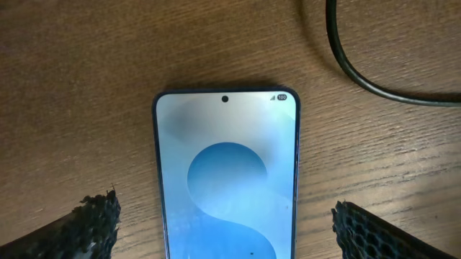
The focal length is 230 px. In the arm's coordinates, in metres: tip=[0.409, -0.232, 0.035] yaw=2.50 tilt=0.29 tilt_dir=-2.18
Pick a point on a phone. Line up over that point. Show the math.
Phone: pixel (226, 130)
Spot straight below the gripper: (230, 178)
Offset right in the image ≈ -0.002 m
Offset up in the image ≈ 0.028 m
Image right, in the arm's axes = (cos(yaw), sin(yaw)) = (cos(2.50), sin(2.50)) = (-0.801, 0.598)
Image up, in the arm's axes = (-sin(yaw), cos(yaw)) = (-0.598, -0.801)
Move = offset right × image right + offset up × image up = -0.002 × (-0.801, 0.598) + 0.028 × (-0.598, -0.801) = (-0.015, -0.024) m
New position = tip + move = (0.409, -0.232) + (-0.015, -0.024) = (0.394, -0.256) m
Length of the move = √((-0.015)² + (-0.024)²) = 0.028 m
Lined up to begin with (within 0.02 m)? 0.028 ≥ 0.02, so no
